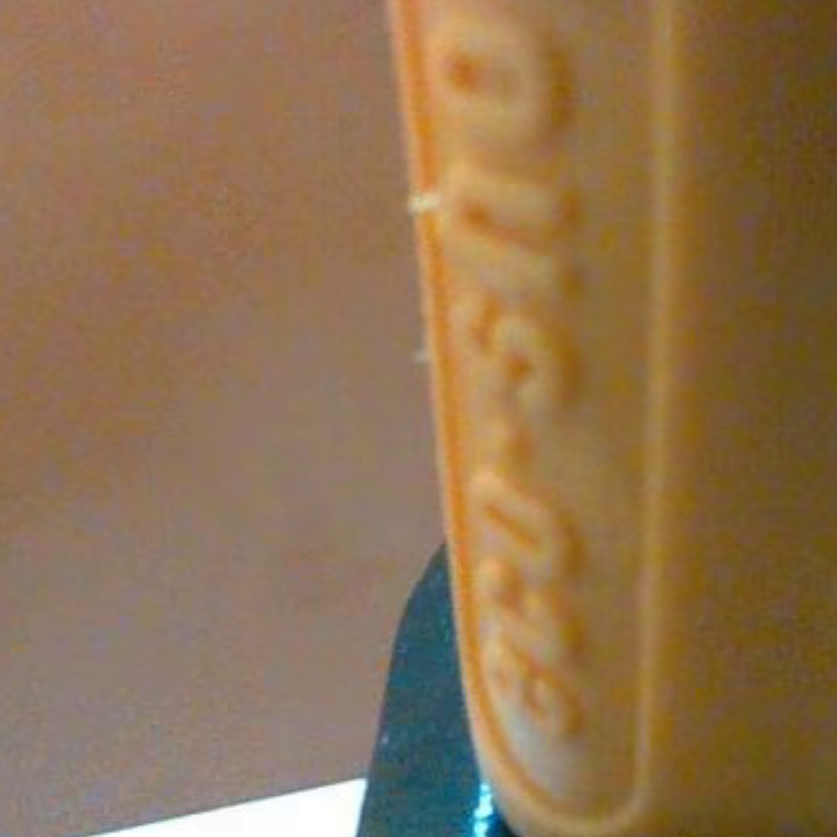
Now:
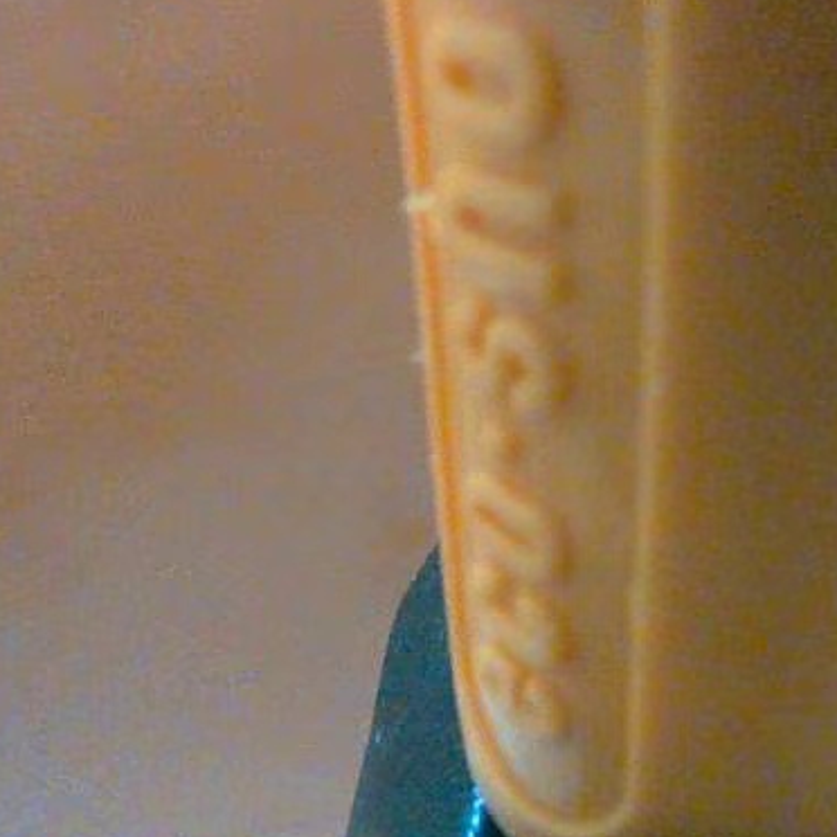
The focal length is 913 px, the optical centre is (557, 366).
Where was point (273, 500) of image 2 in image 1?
[164, 490]
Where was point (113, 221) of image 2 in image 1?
[31, 269]
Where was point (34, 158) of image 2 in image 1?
out of view
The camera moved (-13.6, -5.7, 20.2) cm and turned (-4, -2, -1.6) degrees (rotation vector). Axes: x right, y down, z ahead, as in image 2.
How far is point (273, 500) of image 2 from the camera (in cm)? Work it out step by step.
Match in image 1: (164, 490)
Lens distortion: small
Corrected for the turn = (164, 490) rotated by (4, 2, 1.6) degrees = (201, 414)
Shift in y = 414 - 500 = -86 px
Pixels from centre = 414 - 366 = 48 px
Depth = (focal length · move down - pixels from centre · move ahead) / shift = (913 · (-5.7) - 48 · 20.2) / (-86) = (-5204.1 - 969.6) / (-86) = -6173.7 / (-86) = 71.8 cm
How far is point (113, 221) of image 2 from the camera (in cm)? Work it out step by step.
Match in image 1: (31, 269)
Lens distortion: small
Corrected for the turn = (31, 269) rotated by (4, 2, 1.6) degrees = (71, 192)
Shift in x = 71 - 113 = -42 px
Pixels from centre = 71 - 557 = -486 px
Depth = (focal length · move right - pixels from centre · move ahead) / shift = (913 · (-13.6) - (-486) · 20.2) / (-42) = (-12416.8 - (-9817.2)) / (-42) = -2599.6 / (-42) = 61.9 cm
